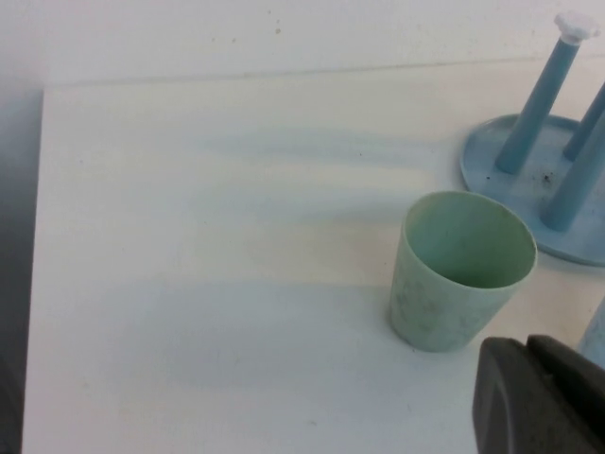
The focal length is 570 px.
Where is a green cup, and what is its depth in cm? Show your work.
Position in the image: (467, 253)
Opposite edges: (396, 331), (500, 204)
Apparent size = √((500 − 396)² + (331 − 204)²) = 164 px
True size ≈ 10.6 cm
Depth = focal length × true size ÷ apparent size = 570 × 10.6 ÷ 164 = 36.8 cm
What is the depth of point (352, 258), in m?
0.435
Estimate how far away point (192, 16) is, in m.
0.535
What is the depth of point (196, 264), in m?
0.414
